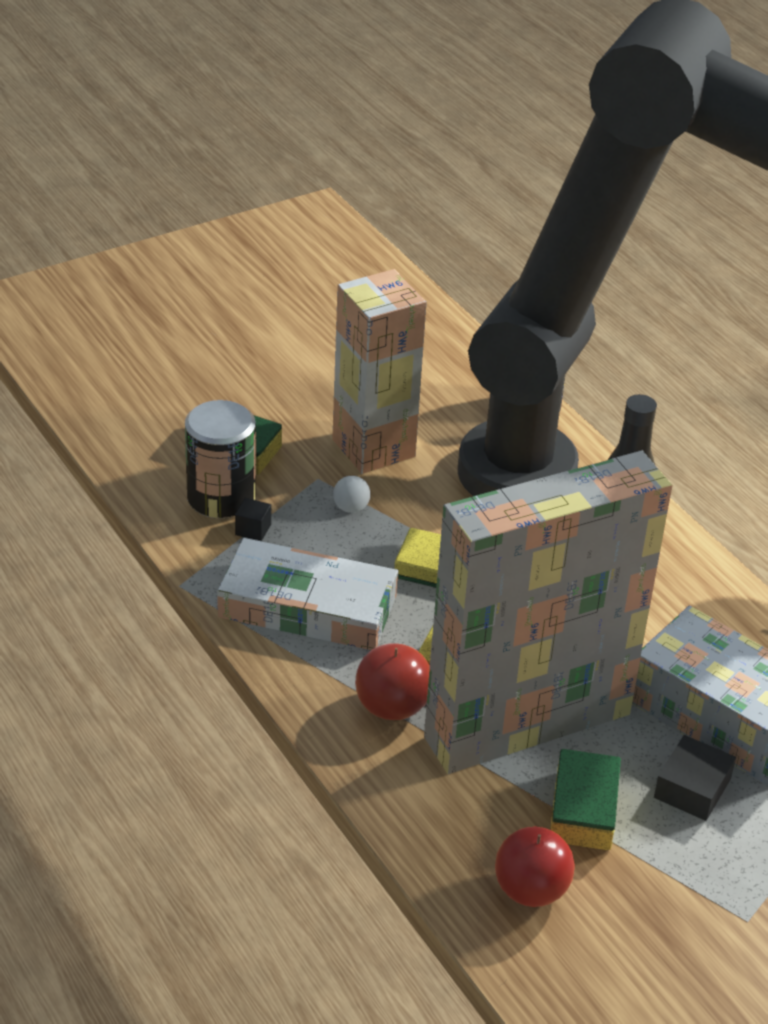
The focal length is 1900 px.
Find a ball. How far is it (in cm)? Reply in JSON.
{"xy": [351, 494], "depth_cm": 203.1}
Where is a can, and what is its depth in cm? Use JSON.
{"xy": [219, 458], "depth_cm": 198.3}
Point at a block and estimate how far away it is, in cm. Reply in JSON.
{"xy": [694, 777], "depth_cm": 174.9}
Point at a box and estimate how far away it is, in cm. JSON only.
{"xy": [542, 608], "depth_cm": 168.6}
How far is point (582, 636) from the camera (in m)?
1.74
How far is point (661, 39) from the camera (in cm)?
169.5
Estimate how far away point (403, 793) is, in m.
1.76
